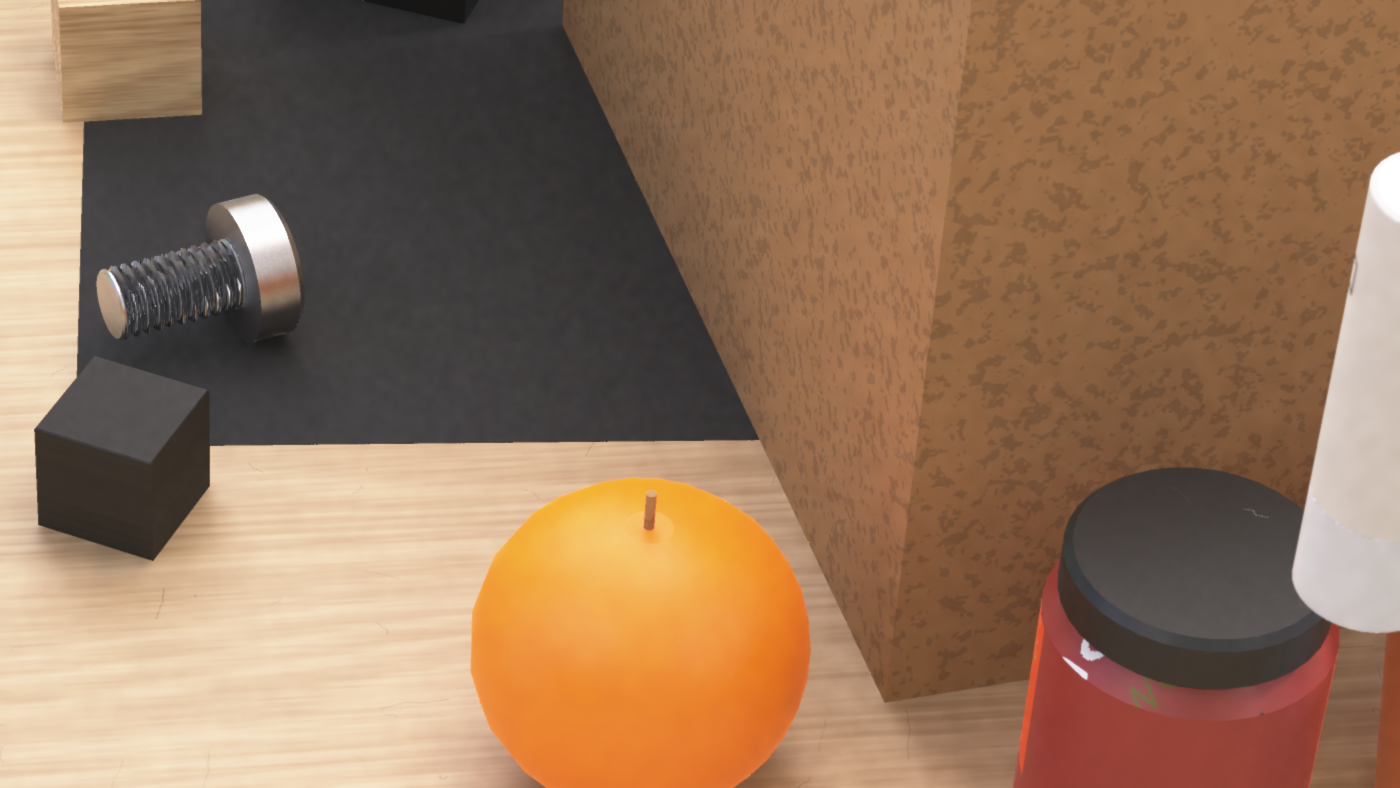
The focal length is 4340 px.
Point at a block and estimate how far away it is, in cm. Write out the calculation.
Pixel: (122, 457)
Edges: (96, 542), (147, 372)
Apparent size = sqrt((147 - 96)^2 + (542 - 372)^2) = 177 px
Physical size: about 4.5 cm
Depth = focal length * physical size / apparent size = 4340 * 4.5 / 177 = 110.3 cm
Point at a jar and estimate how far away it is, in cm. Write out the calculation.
Pixel: (1177, 642)
Edges: (1039, 617), (1335, 662)
Apparent size = sqrt((1335 - 1039)^2 + (662 - 617)^2) = 299 px
Physical size: about 6.7 cm
Depth = focal length * physical size / apparent size = 4340 * 6.7 / 299 = 97.3 cm
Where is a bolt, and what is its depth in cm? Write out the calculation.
Pixel: (213, 278)
Edges: (100, 306), (298, 256)
Apparent size = sqrt((298 - 100)^2 + (306 - 256)^2) = 204 px
Physical size: about 5.4 cm
Depth = focal length * physical size / apparent size = 4340 * 5.4 / 204 = 114.9 cm
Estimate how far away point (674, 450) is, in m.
1.139
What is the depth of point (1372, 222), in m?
0.576
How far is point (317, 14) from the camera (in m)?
1.284
